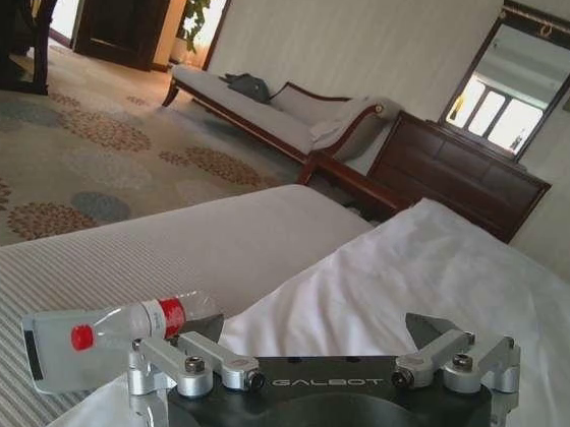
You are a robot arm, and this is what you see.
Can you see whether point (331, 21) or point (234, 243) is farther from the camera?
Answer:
Point (331, 21).
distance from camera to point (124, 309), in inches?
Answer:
22.9 in.
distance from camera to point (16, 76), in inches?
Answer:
100.7 in.
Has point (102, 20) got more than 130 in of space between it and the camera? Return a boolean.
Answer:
True
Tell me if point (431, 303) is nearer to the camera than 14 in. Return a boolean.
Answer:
False
